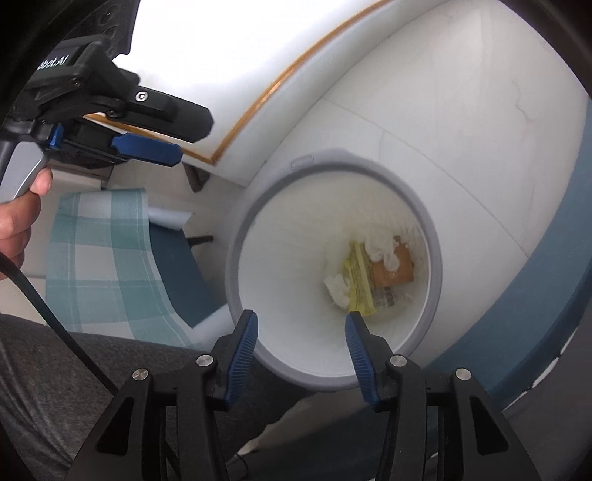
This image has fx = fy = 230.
From the lens, point <487, 182> is about 27.6 centimetres away.
Weighing point <253, 73> against point <484, 164> for camera distance, the nearer is point <484, 164>.
Ranking point <468, 298> and point <375, 349> by depth, the farther comes out as point <468, 298>.
The scene depth at point <236, 392> is 7.0 centimetres.
